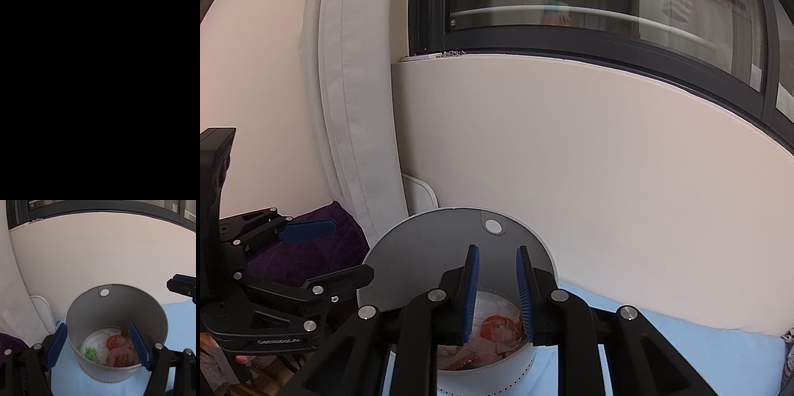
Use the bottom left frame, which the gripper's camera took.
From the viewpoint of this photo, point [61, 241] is 33.2 cm away.
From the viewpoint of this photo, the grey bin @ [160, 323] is 21.4 cm away.
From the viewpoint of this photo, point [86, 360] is 14.3 cm away.
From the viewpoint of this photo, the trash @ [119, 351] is 33.8 cm away.
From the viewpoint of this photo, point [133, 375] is 33.7 cm away.
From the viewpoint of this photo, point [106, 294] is 30.2 cm away.
